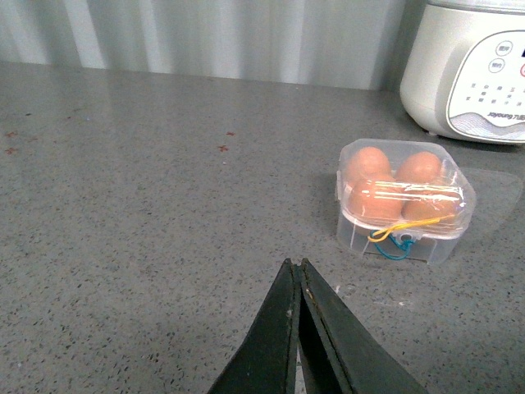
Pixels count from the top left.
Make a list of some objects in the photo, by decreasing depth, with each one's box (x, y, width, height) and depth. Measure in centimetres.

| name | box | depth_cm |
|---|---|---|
| white rice cooker | [400, 0, 125, 144] | 41.1 |
| brown egg | [395, 151, 46, 32] | 28.7 |
| brown egg | [344, 147, 47, 40] | 28.6 |
| brown egg | [347, 174, 57, 48] | 25.3 |
| clear plastic egg container | [336, 139, 140, 124] | 25.1 |
| brown egg | [402, 186, 61, 37] | 24.4 |

